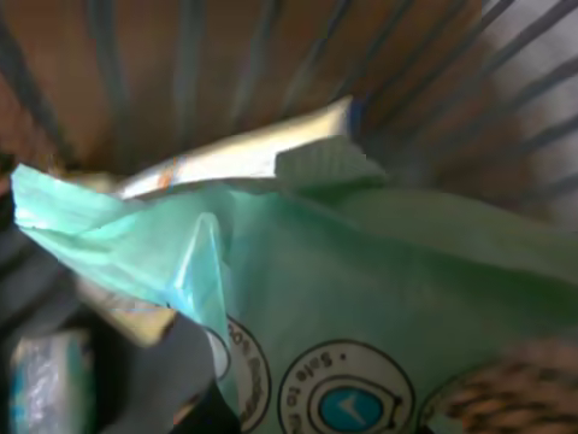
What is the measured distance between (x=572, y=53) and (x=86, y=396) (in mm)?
353

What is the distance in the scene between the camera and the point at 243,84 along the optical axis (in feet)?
0.75

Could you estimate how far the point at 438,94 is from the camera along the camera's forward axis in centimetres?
29.9

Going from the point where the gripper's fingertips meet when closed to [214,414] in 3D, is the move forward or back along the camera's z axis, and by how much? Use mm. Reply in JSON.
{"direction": "back", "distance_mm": 36}

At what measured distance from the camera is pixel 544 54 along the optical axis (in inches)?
9.36

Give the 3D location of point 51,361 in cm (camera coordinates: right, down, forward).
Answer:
(-13.7, 8.3, 22.4)

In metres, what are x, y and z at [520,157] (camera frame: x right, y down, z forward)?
(0.168, -0.043, 0.280)

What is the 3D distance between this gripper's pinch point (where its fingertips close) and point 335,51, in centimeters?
18.1

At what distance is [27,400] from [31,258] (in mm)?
99

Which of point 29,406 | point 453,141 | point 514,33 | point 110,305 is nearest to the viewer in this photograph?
point 29,406

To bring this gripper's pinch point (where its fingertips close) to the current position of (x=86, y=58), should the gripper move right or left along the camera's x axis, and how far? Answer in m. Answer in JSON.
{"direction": "left", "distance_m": 0.092}

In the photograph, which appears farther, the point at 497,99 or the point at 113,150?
the point at 497,99

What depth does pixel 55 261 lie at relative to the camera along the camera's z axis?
0.28 meters

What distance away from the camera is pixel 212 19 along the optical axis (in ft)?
0.58

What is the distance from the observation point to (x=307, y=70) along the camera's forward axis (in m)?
0.23

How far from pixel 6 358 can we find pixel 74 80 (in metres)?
0.19

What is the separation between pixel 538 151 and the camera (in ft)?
0.88

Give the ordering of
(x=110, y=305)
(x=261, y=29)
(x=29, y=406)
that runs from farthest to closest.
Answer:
(x=110, y=305)
(x=29, y=406)
(x=261, y=29)

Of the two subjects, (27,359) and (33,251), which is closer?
(27,359)

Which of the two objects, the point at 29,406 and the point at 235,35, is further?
the point at 29,406

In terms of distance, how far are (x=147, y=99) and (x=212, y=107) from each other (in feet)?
0.13

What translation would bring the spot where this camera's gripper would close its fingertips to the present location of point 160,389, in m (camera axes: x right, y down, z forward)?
(-0.093, 0.092, 0.187)

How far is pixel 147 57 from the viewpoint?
0.19 metres

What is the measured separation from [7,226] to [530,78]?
36.7 centimetres

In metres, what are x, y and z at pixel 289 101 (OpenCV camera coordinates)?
(0.000, -0.077, 0.262)

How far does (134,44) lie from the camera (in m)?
0.18

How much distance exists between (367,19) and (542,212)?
0.615ft
